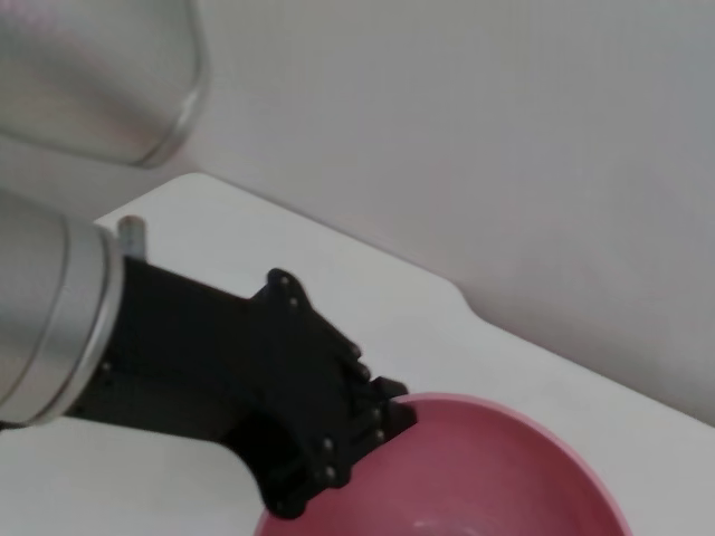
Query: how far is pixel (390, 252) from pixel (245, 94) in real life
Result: Straight-line distance, pixel (245, 94) to pixel (390, 252): 19.4 cm.
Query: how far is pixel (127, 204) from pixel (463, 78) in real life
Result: Straight-line distance, pixel (463, 78) to pixel (127, 204): 44.1 cm.
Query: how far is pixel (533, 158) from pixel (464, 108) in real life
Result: Straight-line distance, pixel (464, 108) to pixel (533, 158): 5.7 cm.
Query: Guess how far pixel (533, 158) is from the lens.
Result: Measured from the camera, pixel (533, 158) is 42.4 cm away.
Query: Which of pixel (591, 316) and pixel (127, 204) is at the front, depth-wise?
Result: Weighing pixel (591, 316) against pixel (127, 204) for camera distance, the nearer is pixel (591, 316).
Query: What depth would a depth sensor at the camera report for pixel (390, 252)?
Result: The camera depth at pixel (390, 252) is 58.7 cm.
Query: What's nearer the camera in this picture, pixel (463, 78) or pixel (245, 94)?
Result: Weighing pixel (463, 78) against pixel (245, 94) for camera distance, the nearer is pixel (463, 78).
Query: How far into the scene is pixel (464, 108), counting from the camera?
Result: Looking through the camera, pixel (464, 108) is about 44.2 cm away.
